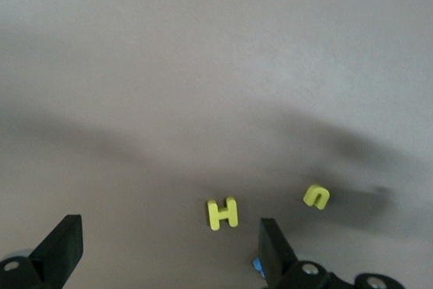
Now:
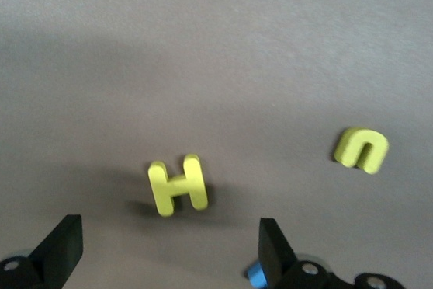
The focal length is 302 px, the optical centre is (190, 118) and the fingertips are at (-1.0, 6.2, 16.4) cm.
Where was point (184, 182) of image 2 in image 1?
[226, 212]
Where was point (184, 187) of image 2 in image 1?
[226, 214]
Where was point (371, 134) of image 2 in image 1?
[321, 189]
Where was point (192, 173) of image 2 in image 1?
[231, 206]
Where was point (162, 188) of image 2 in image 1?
[215, 215]
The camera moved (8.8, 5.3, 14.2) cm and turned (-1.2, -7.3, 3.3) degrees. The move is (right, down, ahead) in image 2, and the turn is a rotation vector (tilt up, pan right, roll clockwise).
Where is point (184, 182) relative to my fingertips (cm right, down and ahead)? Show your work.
Same point in image 1: (226, 212)
Lens distortion: small
Corrected for the turn = (226, 212) rotated by (1.2, 7.3, -3.3) degrees = (271, 204)
Shift in x = 271 - 184 = 87 px
Pixels from centre = 271 - 190 = 81 px
Depth = (focal length * move right - pixels from centre * move ahead) / shift = (302 * 8.8 - 81 * 14.2) / 87 = (2657.6 - 1150.2) / 87 = 1507.4 / 87 = 17.3 cm
Right of the camera = (x - centre x) * depth / focal length = (184 - 190) * 17.3 / 302 = -0.3 cm
Down from the camera = (y - centre y) * depth / focal length = (182 - 118) * 17.3 / 302 = 3.7 cm
Offset = (right, down, depth) - fingertips = (-0.3, 3.7, 17.3) - (-1.0, 6.2, 16.4) = (0.7, -2.5, 0.9) cm
Between the fingers? no
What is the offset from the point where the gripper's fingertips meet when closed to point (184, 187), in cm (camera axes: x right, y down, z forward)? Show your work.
Same point in image 1: (226, 214)
Lens distortion: small
Corrected for the turn = (226, 214) rotated by (1.2, 7.3, -3.3) degrees = (271, 206)
Shift in x = 271 - 184 = 87 px
Pixels from centre = 271 - 190 = 81 px
Depth = (focal length * move right - pixels from centre * move ahead) / shift = (302 * 8.8 - 81 * 14.2) / 87 = (2657.6 - 1150.2) / 87 = 1507.4 / 87 = 17.3 cm
Right of the camera = (x - centre x) * depth / focal length = (184 - 190) * 17.3 / 302 = -0.3 cm
Down from the camera = (y - centre y) * depth / focal length = (187 - 118) * 17.3 / 302 = 4.0 cm
Offset = (right, down, depth) - fingertips = (-0.3, 4.0, 17.3) - (-1.0, 6.2, 16.4) = (0.7, -2.2, 0.9) cm
Between the fingers? no
